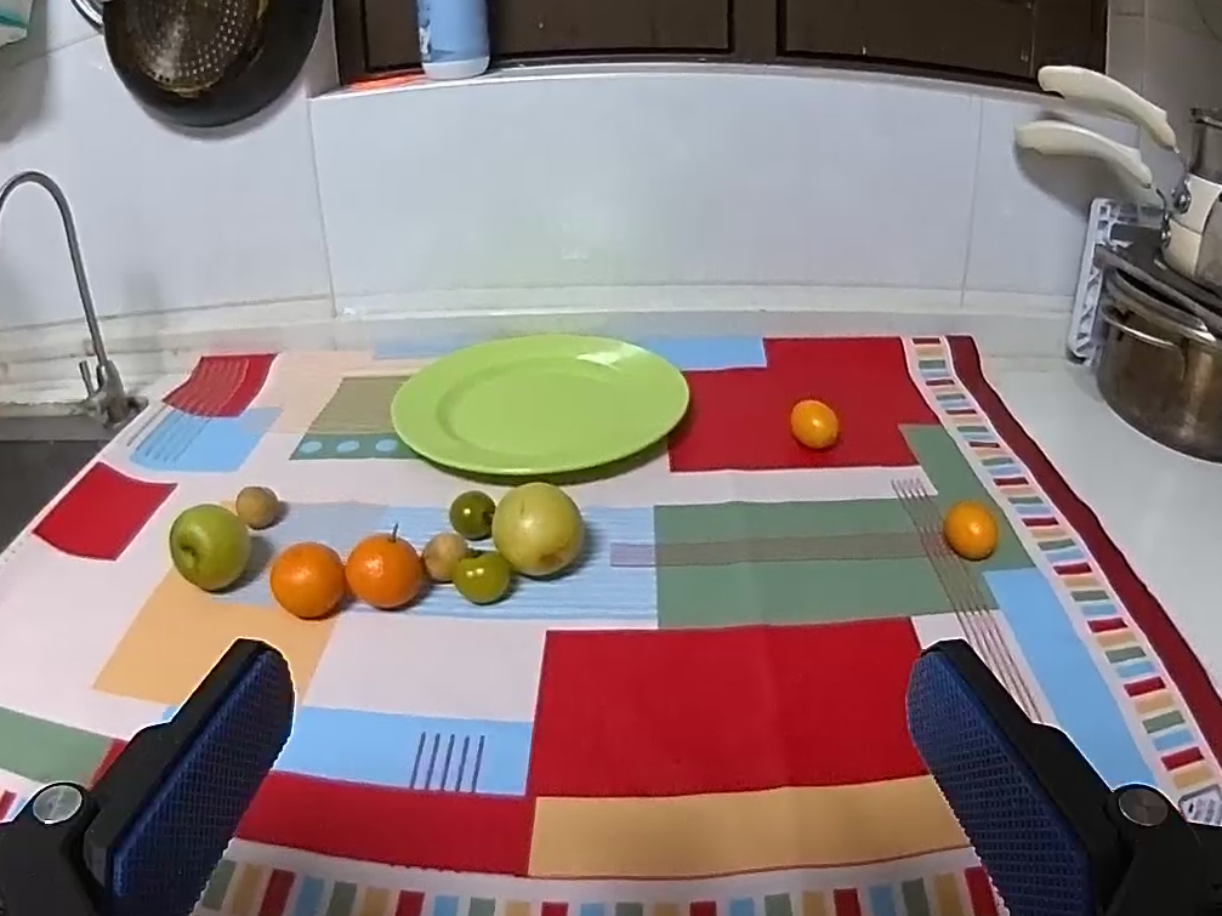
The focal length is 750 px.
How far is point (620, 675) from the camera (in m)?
0.335
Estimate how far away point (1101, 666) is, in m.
0.306
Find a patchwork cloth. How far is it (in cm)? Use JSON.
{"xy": [710, 716], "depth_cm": 31.1}
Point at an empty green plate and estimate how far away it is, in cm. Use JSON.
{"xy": [541, 403], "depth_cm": 57.0}
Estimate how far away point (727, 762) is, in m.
0.288
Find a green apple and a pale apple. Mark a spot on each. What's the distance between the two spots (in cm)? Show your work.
Green apple: pixel (210, 546), depth ~ 36.9 cm
Pale apple: pixel (538, 528), depth ~ 38.0 cm
Gap across the image ~ 18.4 cm
Depth gap = 38.0 - 36.9 = 1.1 cm
Total distance = sqrt(gap across the image**2 + depth gap**2) = sqrt(18.4**2 + 1.1**2) = 18.4 cm
